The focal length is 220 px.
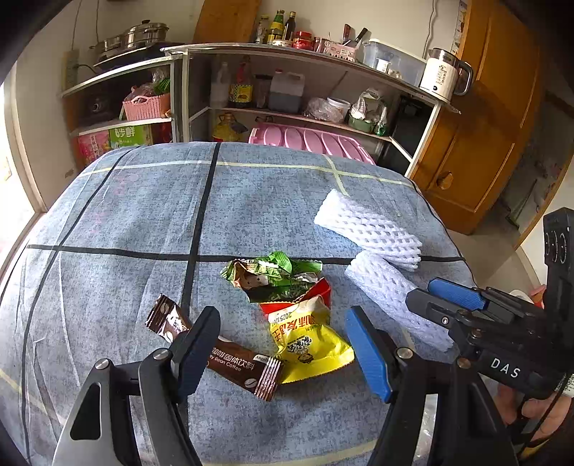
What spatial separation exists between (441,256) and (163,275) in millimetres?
294

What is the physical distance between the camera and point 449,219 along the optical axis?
45.48 inches

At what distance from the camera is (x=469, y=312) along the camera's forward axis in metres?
0.098

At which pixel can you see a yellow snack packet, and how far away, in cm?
[309, 344], 11.2 cm

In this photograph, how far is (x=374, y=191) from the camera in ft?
0.940

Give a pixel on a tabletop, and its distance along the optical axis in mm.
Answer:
(126, 215), 185 mm

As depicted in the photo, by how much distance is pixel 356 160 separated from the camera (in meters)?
0.337

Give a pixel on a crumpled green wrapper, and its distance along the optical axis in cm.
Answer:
(276, 272), 14.0 cm

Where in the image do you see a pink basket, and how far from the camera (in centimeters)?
(145, 106), 59.7 centimeters

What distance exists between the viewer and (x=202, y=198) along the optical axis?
219 mm

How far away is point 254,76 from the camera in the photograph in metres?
0.820

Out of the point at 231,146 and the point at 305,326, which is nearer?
the point at 305,326

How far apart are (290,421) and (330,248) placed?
0.148m

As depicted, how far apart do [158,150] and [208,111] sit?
888mm

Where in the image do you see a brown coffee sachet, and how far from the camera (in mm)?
[230, 358], 115 mm

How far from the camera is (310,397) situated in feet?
0.377

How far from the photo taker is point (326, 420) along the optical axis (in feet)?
0.346

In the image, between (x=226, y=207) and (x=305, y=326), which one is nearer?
(x=305, y=326)

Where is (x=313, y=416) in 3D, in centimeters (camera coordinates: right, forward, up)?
(1.8, 10.7, -10.2)

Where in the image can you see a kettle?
(445, 74)

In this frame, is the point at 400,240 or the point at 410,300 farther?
the point at 400,240

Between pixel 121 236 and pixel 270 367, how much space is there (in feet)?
0.572

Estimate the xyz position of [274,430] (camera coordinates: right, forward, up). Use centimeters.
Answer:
(-0.6, 9.8, -10.6)
